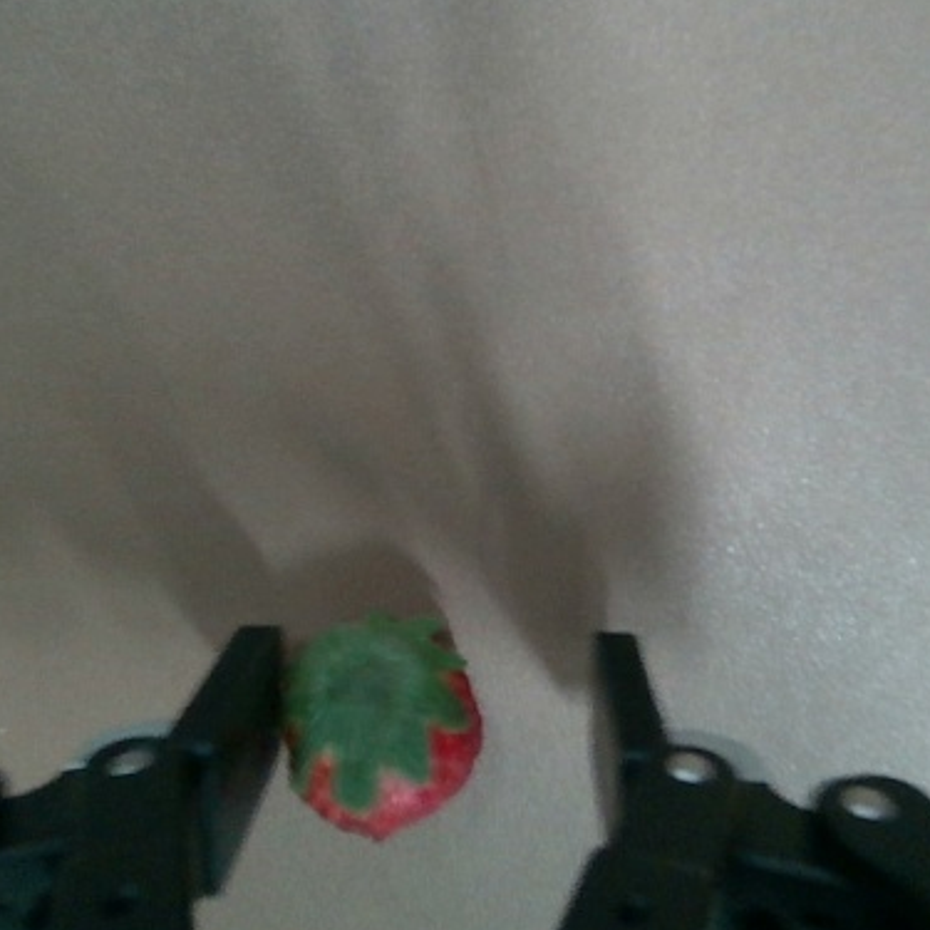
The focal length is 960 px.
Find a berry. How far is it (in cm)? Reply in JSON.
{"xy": [385, 727], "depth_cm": 13.8}
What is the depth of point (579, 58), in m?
0.14
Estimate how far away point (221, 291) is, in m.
0.15
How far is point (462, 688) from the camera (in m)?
0.15
